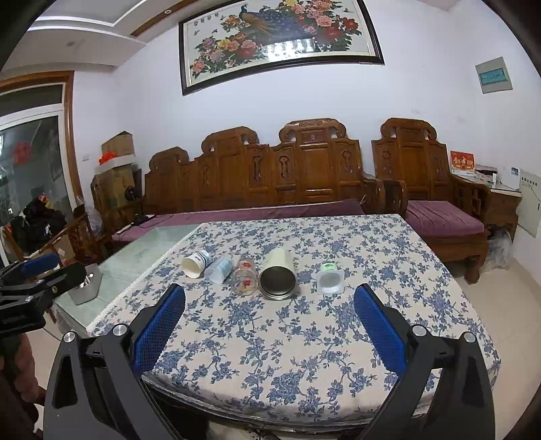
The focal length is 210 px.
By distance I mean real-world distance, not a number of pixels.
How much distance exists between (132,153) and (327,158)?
2.100 metres

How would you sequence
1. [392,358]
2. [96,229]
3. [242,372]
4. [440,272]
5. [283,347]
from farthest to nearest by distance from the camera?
[96,229] → [440,272] → [283,347] → [242,372] → [392,358]

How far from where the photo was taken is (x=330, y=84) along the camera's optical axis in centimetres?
129.9

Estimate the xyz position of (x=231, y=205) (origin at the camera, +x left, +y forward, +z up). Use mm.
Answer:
(318, 1731, 194)

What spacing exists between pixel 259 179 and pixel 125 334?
1.629 metres

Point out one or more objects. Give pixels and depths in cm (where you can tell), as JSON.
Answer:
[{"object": "cream steel-lined tumbler", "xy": [277, 273], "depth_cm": 48.6}, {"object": "clear plastic cup", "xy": [219, 269]}, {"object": "grey utensil holder", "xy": [88, 288]}, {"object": "small green-and-white cup", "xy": [330, 277], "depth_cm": 44.9}, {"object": "white paper cup", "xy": [196, 263], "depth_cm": 57.8}]

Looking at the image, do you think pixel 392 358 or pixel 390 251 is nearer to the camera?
pixel 392 358

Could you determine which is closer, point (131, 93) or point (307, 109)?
point (307, 109)

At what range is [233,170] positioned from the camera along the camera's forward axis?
5.510 ft

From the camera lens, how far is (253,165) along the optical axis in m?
1.628

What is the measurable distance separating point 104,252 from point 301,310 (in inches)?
80.86

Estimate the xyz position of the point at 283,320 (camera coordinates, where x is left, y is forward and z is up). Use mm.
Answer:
(-29, 406, -191)

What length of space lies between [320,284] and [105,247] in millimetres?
2063

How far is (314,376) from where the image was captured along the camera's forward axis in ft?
0.884

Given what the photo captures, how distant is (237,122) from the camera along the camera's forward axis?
62.68 inches

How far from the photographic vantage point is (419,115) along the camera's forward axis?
1.173m

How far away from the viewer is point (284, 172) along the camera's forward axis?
157.3cm

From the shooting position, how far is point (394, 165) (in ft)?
4.372
